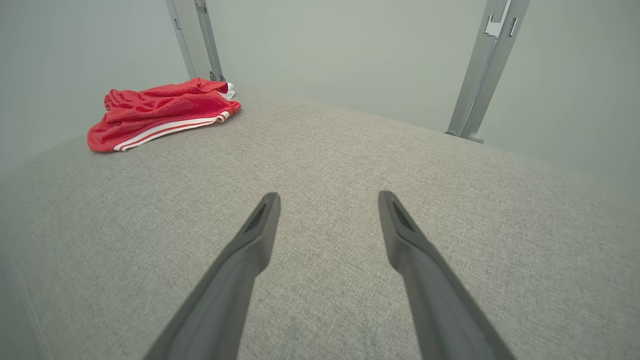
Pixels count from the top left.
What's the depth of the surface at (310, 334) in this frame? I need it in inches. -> It's roughly 6in from the lens.
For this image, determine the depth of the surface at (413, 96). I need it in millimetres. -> Somewhere near 615mm.
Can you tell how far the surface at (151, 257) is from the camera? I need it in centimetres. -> Looks like 20cm.
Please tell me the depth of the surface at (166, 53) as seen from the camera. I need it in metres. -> Around 0.83m.
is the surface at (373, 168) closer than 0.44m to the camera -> Yes.
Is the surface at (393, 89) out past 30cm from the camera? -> Yes.
